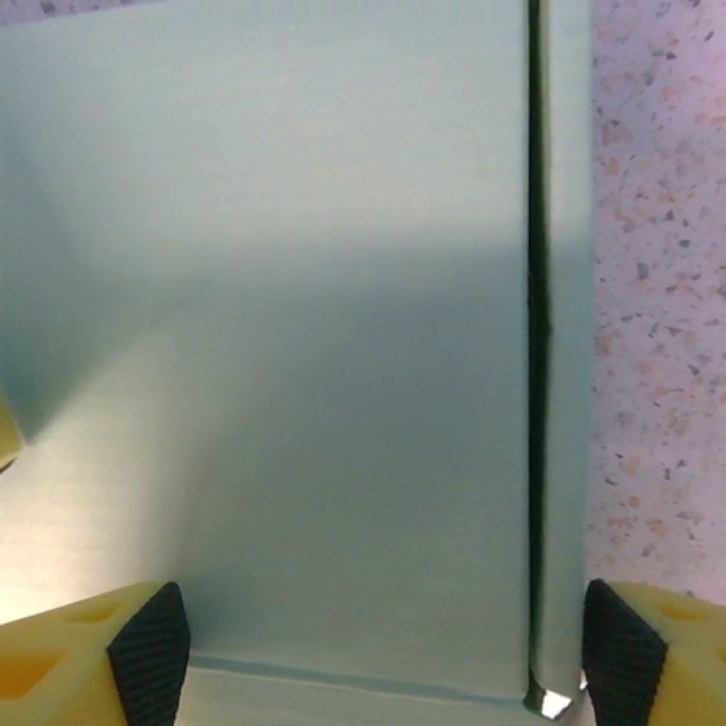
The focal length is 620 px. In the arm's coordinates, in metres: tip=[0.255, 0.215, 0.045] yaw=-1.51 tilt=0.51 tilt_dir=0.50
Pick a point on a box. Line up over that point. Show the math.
Box: at (226, 235)
Spot straight below the gripper: (384, 614)
Gap right in the picture ≈ -0.023 m
Gap up in the picture ≈ 0.057 m
Picture right, in the arm's axes = (cos(yaw), sin(yaw)) = (cos(-1.51), sin(-1.51)) = (0.061, -0.998)
Picture up, in the arm's axes = (-sin(yaw), cos(yaw)) = (0.998, 0.061)
Move = gap right × picture right + gap up × picture up = -0.023 × (0.061, -0.998) + 0.057 × (0.998, 0.061) = (0.055, 0.026) m
Target = tip + move = (0.255, 0.215) + (0.055, 0.026) = (0.310, 0.241) m
Length of the move = √(0.055² + 0.026²) = 0.061 m
Lined up before moving (within 0.02 m)? 0.061 ≥ 0.02, so no
